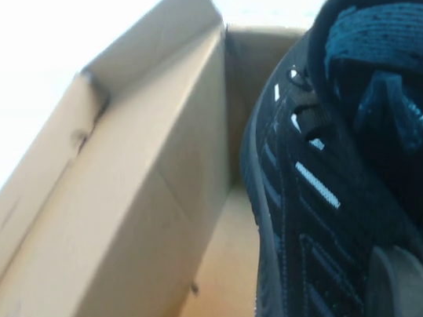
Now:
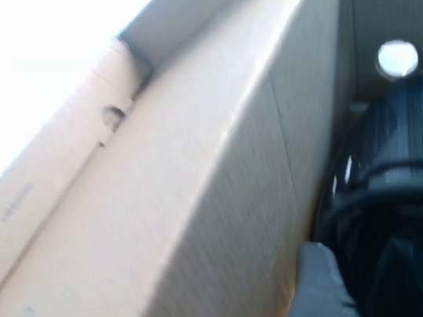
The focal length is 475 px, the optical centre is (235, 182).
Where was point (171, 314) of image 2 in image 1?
[93, 306]
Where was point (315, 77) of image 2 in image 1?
[203, 137]
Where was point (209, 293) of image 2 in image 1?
[119, 290]
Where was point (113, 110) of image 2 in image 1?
[79, 133]
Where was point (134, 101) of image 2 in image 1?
[95, 125]
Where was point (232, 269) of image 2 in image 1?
[136, 274]
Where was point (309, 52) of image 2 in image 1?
[195, 126]
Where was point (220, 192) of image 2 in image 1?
[123, 237]
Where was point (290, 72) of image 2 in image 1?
[177, 147]
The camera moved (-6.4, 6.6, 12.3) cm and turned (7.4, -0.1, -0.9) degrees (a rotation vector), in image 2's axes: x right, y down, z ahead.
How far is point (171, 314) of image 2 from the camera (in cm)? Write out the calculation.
Same point in image 1: (93, 306)
Lens distortion: small
With the camera's turn undone = (93, 306) rotated by (-7.4, 0.1, 0.9) degrees = (85, 372)
Parallax in x = 85 - 171 = -86 px
Pixels from centre = 85 - 235 = -150 px
Depth = (focal length * move right - pixels from centre * move ahead) / parallax = (475 * (-6.4) - (-150) * 12.3) / (-86) = (-3040 - (-1845)) / (-86) = -1195 / (-86) = 13.9 cm
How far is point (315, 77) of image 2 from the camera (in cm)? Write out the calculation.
Same point in image 1: (203, 137)
Lens distortion: small
With the camera's turn undone = (203, 137) rotated by (-7.4, 0.1, 0.9) degrees = (204, 198)
Parallax in y = 198 - 77 = 121 px
Pixels from centre = 198 - 182 = 16 px
Depth = (focal length * move down - pixels from centre * move ahead) / parallax = (475 * 6.6 - 16 * 12.3) / 121 = (3135 - 196.8) / 121 = 2938.2 / 121 = 24.3 cm
